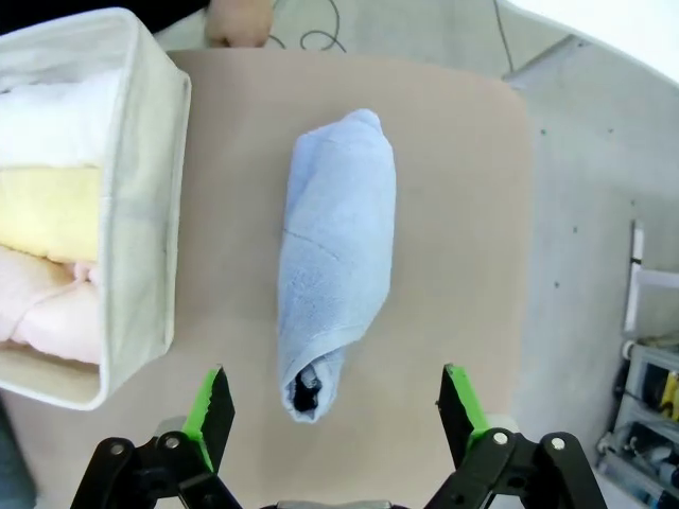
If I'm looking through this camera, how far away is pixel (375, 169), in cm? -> roughly 30.7 cm
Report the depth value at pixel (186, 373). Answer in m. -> roughly 0.352 m
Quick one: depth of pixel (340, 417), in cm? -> roughly 37.3 cm
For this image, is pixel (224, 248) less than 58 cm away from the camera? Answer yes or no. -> yes
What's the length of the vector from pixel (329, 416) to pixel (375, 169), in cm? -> roughly 24.5 cm
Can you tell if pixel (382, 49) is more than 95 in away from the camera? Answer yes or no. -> no
